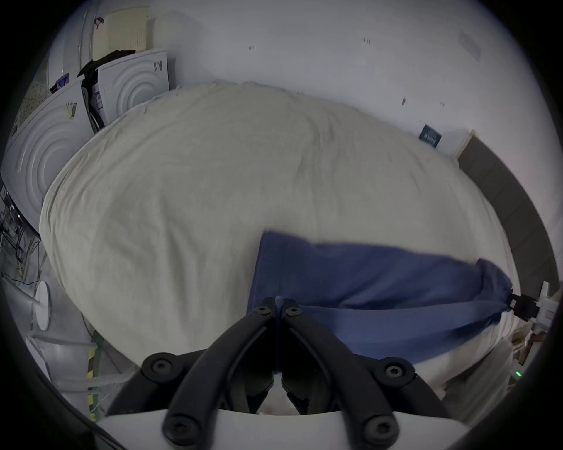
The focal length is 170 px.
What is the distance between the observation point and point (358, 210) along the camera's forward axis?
0.227m

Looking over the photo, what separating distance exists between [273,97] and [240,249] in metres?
0.629

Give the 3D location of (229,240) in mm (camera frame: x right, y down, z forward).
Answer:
(-57, 17, 178)

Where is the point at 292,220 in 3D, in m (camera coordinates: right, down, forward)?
(0.013, -0.007, 0.202)

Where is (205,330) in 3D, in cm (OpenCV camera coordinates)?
(-7.0, 9.7, 12.4)

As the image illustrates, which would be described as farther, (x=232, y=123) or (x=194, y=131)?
(x=232, y=123)

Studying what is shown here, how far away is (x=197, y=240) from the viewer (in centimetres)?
17.1

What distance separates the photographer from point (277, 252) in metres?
0.175

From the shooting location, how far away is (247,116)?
0.367 meters

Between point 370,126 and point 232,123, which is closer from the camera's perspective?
point 232,123

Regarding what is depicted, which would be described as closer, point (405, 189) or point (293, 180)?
point (293, 180)

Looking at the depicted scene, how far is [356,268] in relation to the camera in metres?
0.177

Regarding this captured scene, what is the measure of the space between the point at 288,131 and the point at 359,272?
1.043 ft

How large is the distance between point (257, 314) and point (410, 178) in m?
0.438

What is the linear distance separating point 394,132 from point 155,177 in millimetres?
894

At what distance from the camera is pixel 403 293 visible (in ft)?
0.560

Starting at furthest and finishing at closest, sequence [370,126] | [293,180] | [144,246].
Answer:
[370,126]
[293,180]
[144,246]

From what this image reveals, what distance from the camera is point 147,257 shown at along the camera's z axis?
0.484 feet

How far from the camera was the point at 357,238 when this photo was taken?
0.200 m

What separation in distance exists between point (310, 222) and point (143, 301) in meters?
0.215

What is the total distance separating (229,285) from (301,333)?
10.4 centimetres

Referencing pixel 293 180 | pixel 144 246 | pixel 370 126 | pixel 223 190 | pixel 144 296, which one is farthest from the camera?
pixel 370 126

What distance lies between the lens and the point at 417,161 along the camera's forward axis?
40.5 cm
